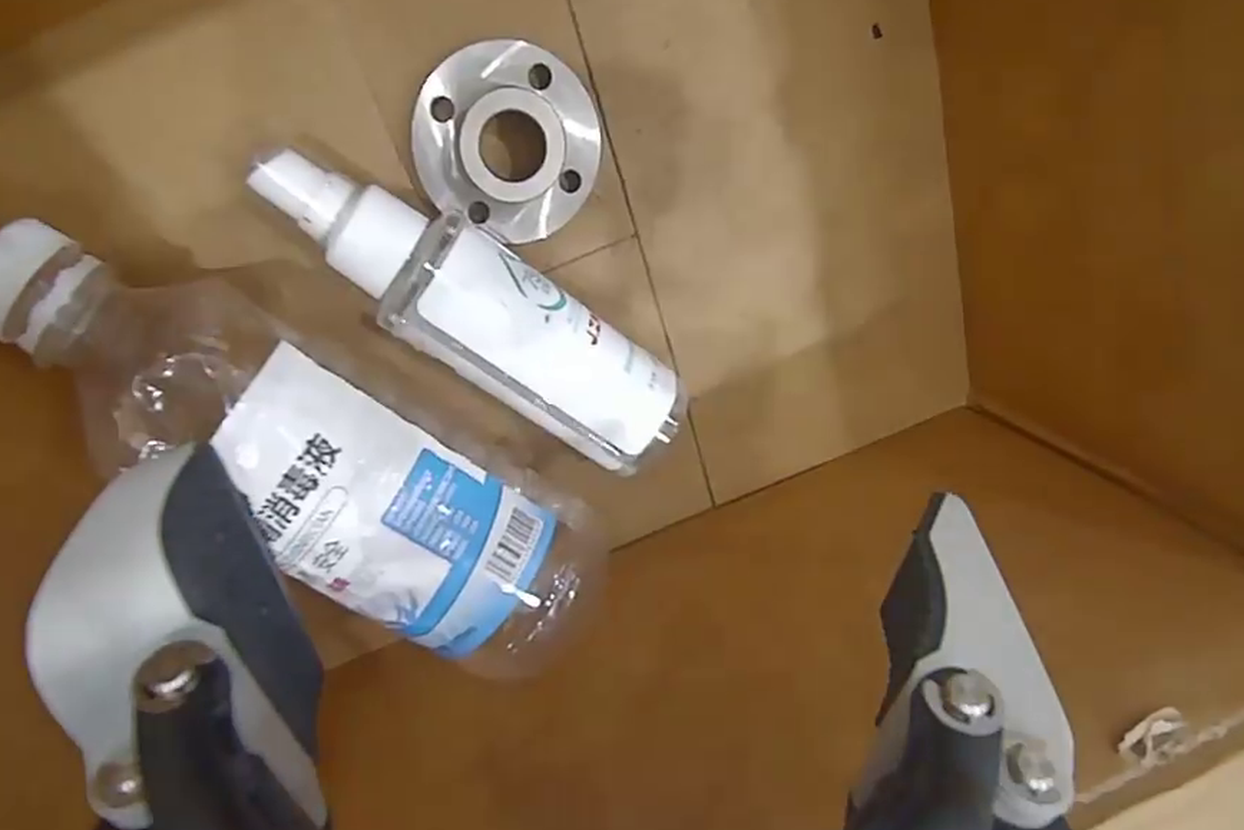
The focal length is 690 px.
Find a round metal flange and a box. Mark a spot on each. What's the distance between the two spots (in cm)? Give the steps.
Round metal flange: pixel (475, 96), depth ≈ 19.5 cm
Box: pixel (1067, 154), depth ≈ 18.5 cm
Offset in the image plane ≈ 16.7 cm
Depth offset = 19.5 − 18.5 = 1.0 cm
Straight-line distance = √(offset in the image plane² + depth offset²) = √(16.7² + 1.0²) = 16.7 cm
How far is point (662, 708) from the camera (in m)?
0.20
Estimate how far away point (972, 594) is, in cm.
10.0
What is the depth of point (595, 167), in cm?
20.9
